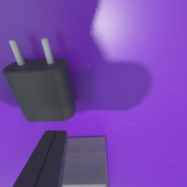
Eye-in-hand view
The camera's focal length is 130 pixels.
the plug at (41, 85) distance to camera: 8 centimeters
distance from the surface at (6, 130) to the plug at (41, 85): 10 centimeters
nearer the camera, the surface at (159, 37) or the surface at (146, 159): the surface at (159, 37)
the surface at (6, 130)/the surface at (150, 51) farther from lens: the surface at (6, 130)
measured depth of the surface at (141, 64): 10 centimeters
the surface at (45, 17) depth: 8 centimeters
